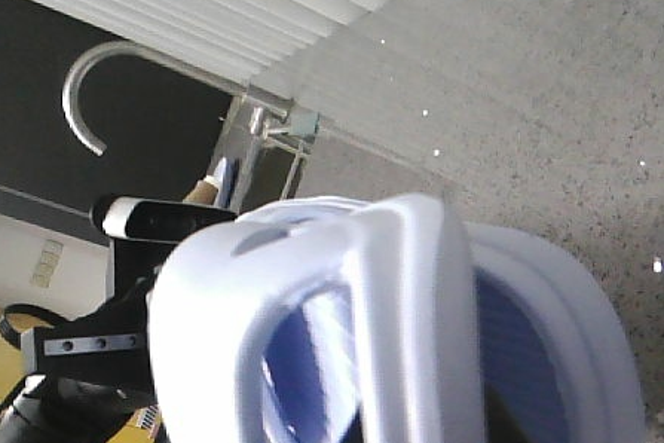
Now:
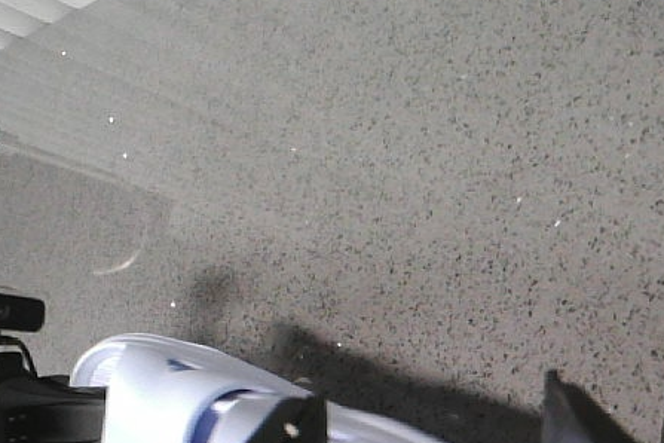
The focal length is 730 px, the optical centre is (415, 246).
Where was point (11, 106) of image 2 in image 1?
[331, 92]
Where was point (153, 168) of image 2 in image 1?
[465, 168]
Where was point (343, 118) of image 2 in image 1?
out of view
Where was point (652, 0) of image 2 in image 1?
out of view
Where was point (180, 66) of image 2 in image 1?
[503, 56]
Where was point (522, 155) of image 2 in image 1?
out of view
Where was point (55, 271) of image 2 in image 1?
hidden
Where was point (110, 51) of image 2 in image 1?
[428, 39]
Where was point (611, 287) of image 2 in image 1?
out of view
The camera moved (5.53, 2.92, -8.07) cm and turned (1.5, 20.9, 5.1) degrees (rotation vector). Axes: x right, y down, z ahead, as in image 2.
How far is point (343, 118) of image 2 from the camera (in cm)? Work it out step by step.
Same point in image 1: out of view, so can't triangulate
Depth ≈ 50.0 cm
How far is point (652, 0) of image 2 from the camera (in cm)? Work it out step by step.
Same point in image 1: out of view, so can't triangulate
Depth ≈ 34.6 cm
